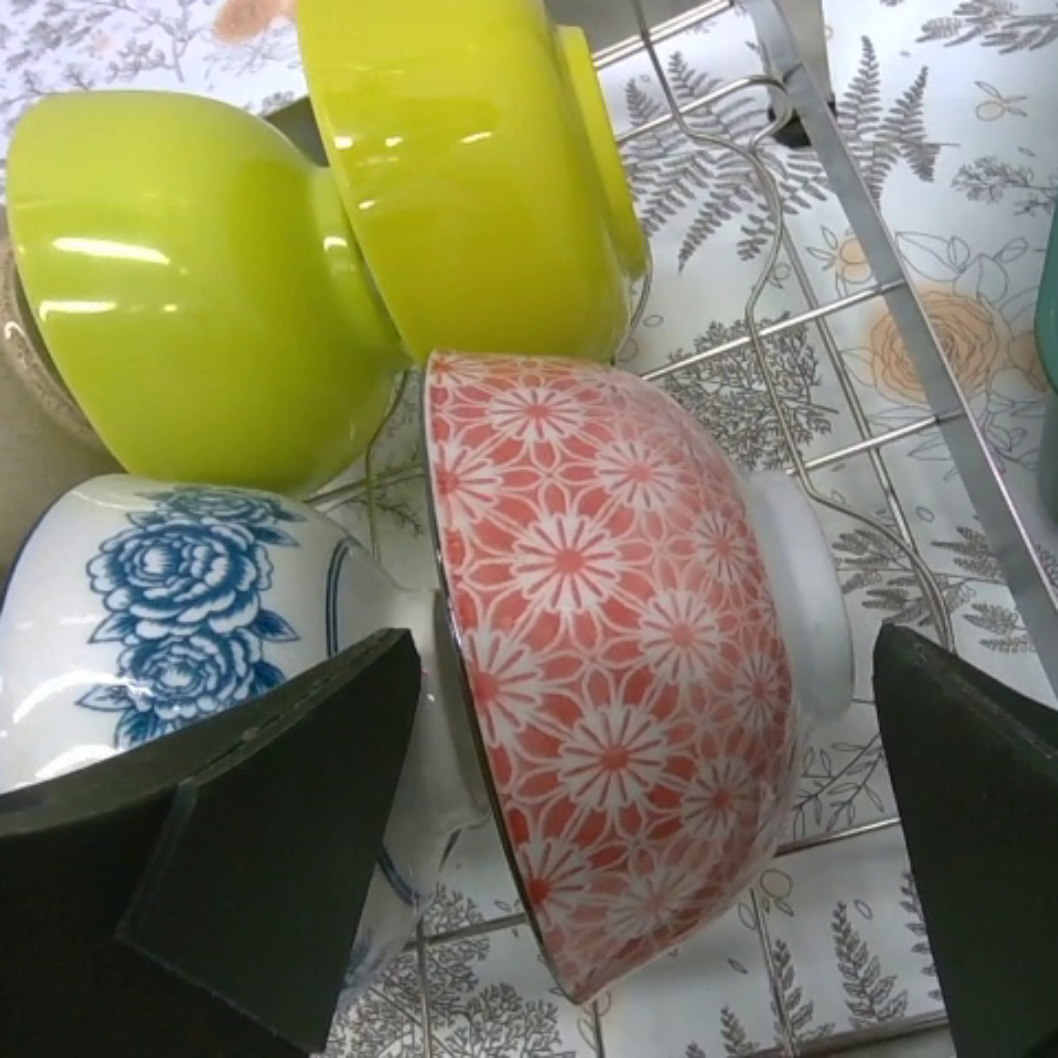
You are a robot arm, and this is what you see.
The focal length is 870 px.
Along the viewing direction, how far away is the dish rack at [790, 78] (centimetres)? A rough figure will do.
31
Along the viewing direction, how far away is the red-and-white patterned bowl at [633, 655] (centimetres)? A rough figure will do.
12
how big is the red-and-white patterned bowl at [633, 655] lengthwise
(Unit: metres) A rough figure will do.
0.10
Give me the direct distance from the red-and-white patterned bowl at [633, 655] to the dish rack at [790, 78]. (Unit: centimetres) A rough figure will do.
27
